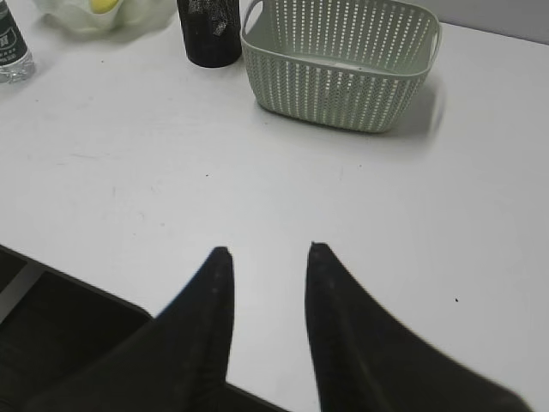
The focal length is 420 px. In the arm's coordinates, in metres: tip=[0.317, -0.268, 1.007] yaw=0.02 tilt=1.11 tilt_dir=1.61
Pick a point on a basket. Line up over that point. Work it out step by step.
Basket: at (339, 86)
Spot straight below the gripper: below the image
Gap right in the image ≈ 0.067 m
Gap up in the image ≈ 0.292 m
Image right, in the arm's axes = (cos(yaw), sin(yaw)) = (cos(0.02), sin(0.02)) = (1.000, 0.020)
Image up, in the arm's axes = (-sin(yaw), cos(yaw)) = (-0.020, 1.000)
Move = gap right · image right + gap up · image up = 0.067 · (1.000, 0.020) + 0.292 · (-0.020, 1.000) = (0.061, 0.293) m
Goal = tip + move = (0.317, -0.268) + (0.061, 0.293) = (0.378, 0.025) m
Distance to move = √(0.061² + 0.293²) = 0.299 m
Lined up before moving (within 0.02 m)? 0.299 ≥ 0.02, so no
